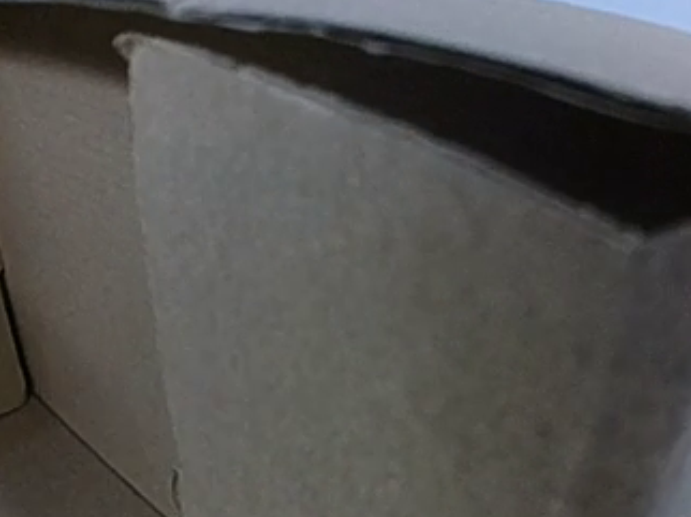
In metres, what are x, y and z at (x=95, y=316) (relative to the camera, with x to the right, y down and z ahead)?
(-0.077, 0.016, 0.216)

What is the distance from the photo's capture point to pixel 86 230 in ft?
0.655

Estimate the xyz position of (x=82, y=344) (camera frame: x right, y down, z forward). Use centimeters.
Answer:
(-8.7, 2.7, 23.1)

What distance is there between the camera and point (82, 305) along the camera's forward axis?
220 mm

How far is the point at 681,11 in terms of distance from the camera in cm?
50.1

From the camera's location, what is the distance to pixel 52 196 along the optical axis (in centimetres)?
20.8

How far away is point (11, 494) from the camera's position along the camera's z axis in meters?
0.249

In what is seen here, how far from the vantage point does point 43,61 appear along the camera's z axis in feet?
0.611

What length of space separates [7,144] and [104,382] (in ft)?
0.274

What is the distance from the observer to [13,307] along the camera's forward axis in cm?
26.7

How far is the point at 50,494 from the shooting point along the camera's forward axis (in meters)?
0.248

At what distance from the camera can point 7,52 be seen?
19.9 cm

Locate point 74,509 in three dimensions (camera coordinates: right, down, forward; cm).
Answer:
(-10.0, 8.8, 24.3)
